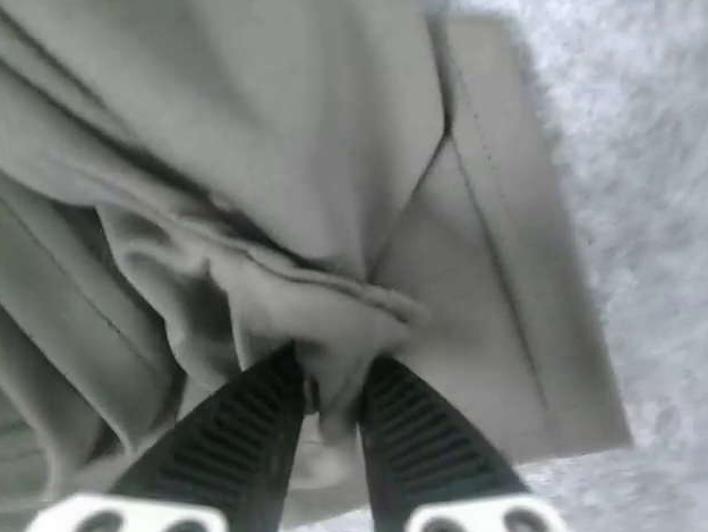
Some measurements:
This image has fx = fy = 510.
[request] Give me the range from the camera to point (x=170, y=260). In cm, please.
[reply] 12.1cm
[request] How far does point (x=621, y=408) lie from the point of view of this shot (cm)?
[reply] 14.2cm
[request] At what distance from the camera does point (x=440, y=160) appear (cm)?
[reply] 11.6cm
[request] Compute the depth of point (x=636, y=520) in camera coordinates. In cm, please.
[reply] 16.3cm
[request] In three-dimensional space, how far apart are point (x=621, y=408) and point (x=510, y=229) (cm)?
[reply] 6.6cm
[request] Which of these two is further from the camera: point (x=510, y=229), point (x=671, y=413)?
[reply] point (x=671, y=413)
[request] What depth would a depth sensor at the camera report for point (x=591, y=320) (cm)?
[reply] 12.9cm
